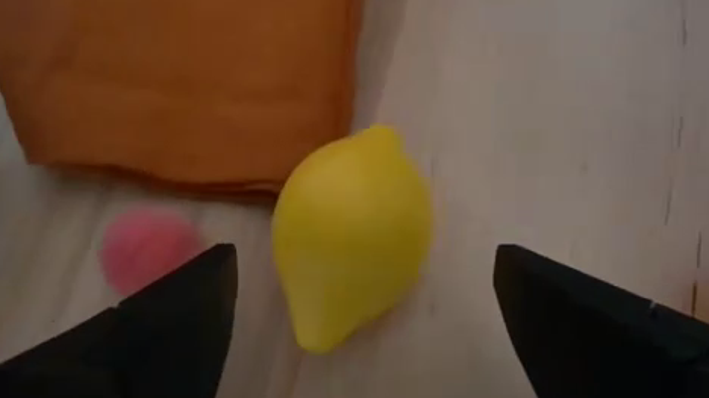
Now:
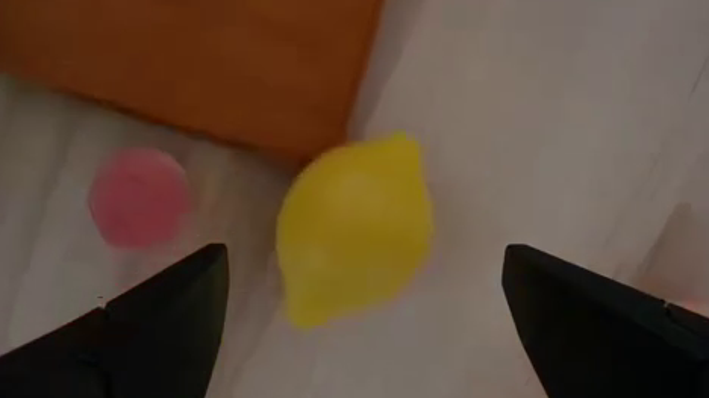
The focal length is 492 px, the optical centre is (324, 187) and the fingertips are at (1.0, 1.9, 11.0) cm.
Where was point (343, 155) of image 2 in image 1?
[327, 151]
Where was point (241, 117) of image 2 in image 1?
[241, 161]
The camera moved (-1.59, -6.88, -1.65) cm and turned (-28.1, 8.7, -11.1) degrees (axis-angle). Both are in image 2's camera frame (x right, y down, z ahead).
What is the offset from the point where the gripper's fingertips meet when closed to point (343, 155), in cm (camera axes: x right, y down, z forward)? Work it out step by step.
Match in image 1: (327, 151)
Lens distortion: small
Corrected for the turn = (327, 151) rotated by (28.1, -8.7, 11.1) degrees = (279, -131)
Disparity in y = -131 - 155 = -286 px
Pixels from centre = -131 - 187 = -318 px
Depth = (focal length × move down - pixels from centre × move ahead) / disparity = (492 × (-6.88) - (-318) × (-1.65)) / (-286) = (-3384.96 - 524.7) / (-286) = -3909.66 / (-286) = 13.7 cm
Right of the camera = (x - centre x) × depth / focal length = (343 - 324) × 13.7 / 492 = 0.5 cm
Down from the camera = (y - centre y) × depth / focal length = (155 - 187) × 13.7 / 492 = -0.9 cm
From the fingertips = (right, down, depth) - fingertips = (0.5, -0.9, 13.7) - (1.0, 1.9, 11.0) = (-0.5, -2.8, 2.7) cm
Between the fingers? no
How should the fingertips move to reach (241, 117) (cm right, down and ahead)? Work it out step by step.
Match in image 1: (241, 161)
Lens distortion: small
Corrected for the turn = (241, 161) rotated by (28.1, -8.7, 11.1) degrees = (173, -146)
Disparity in y = -146 - 117 = -263 px
Pixels from centre = -146 - 187 = -333 px
Depth = (focal length × move down - pixels from centre × move ahead) / disparity = (492 × (-6.88) - (-333) × (-1.65)) / (-263) = (-3384.96 - 549.45) / (-263) = -3934.41 / (-263) = 15.0 cm
Right of the camera = (x - centre x) × depth / focal length = (241 - 324) × 15.0 / 492 = -2.5 cm
Down from the camera = (y - centre y) × depth / focal length = (117 - 187) × 15.0 / 492 = -2.1 cm
From the fingertips = (right, down, depth) - fingertips = (-2.5, -2.1, 15.0) - (1.0, 1.9, 11.0) = (-3.5, -4.0, 4.0) cm
Between the fingers? no
